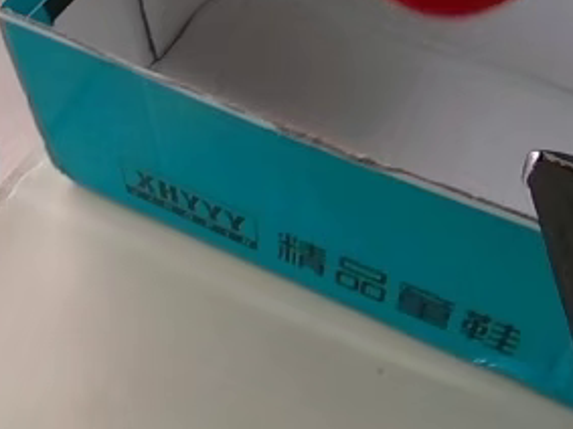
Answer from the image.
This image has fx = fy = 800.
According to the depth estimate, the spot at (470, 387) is 10.2 inches from the camera.
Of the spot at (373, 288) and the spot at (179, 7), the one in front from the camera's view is the spot at (373, 288).
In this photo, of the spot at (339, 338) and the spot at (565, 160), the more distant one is the spot at (339, 338).
